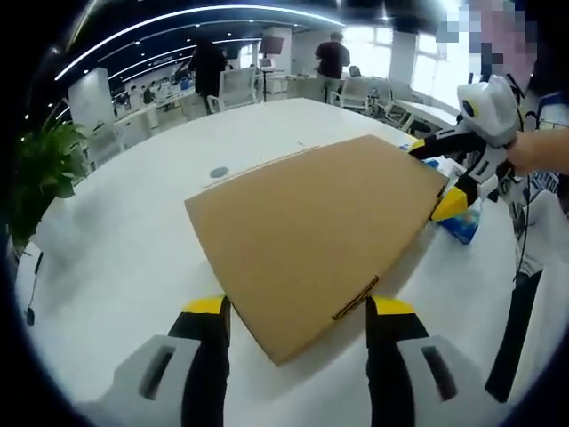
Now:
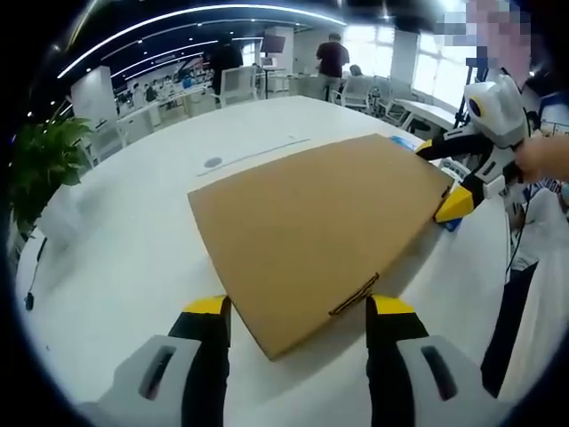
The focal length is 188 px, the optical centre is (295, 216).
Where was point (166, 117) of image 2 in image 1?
[164, 119]
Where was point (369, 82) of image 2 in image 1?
[368, 83]
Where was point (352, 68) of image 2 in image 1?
[351, 68]
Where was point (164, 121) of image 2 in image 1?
[161, 123]
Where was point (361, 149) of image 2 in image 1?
[384, 163]
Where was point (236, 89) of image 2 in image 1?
[234, 91]
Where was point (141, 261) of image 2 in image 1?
[145, 285]
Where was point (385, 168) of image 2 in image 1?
[412, 187]
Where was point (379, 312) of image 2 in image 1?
on the gripper
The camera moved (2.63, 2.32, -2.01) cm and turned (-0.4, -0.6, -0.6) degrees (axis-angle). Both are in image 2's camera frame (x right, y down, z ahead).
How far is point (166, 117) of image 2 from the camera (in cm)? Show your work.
Same point in image 1: (164, 119)
Lens distortion: too large to triangulate
Depth ≈ 327.6 cm
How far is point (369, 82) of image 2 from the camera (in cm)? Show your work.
Same point in image 1: (368, 83)
Lens distortion: too large to triangulate
Depth ≈ 226.0 cm
